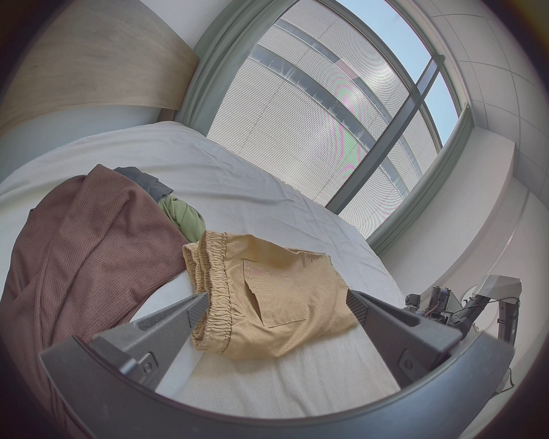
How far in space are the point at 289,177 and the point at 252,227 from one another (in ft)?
3.169

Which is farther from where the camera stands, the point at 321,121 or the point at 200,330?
the point at 321,121

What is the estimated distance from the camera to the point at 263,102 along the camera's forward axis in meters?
0.915

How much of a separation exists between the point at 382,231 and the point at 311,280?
170.2 cm

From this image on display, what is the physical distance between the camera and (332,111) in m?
1.013

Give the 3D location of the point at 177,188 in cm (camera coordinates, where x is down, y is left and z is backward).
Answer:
(-8.3, 25.3, -33.9)

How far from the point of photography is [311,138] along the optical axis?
1.118 m

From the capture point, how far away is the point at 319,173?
1.305m

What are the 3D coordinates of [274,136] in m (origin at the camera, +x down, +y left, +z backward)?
(-0.659, 0.000, -1.066)

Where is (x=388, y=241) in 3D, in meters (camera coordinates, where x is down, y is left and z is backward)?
(0.281, -1.473, -1.617)

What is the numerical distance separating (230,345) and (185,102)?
122.6 cm

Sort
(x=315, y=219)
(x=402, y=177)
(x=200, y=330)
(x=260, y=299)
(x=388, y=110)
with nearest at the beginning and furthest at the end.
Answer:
1. (x=200, y=330)
2. (x=260, y=299)
3. (x=315, y=219)
4. (x=388, y=110)
5. (x=402, y=177)

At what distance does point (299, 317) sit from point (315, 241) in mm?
403

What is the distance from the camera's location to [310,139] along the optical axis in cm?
111.9

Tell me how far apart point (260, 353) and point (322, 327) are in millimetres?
138

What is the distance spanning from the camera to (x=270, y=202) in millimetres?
625

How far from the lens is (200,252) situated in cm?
18.8

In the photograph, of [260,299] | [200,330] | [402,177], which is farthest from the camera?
[402,177]

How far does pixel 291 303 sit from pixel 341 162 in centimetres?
138.2

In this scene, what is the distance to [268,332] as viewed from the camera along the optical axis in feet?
0.528

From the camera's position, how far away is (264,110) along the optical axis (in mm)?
950

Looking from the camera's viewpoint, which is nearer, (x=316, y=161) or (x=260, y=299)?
(x=260, y=299)

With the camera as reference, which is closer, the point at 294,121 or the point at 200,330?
the point at 200,330
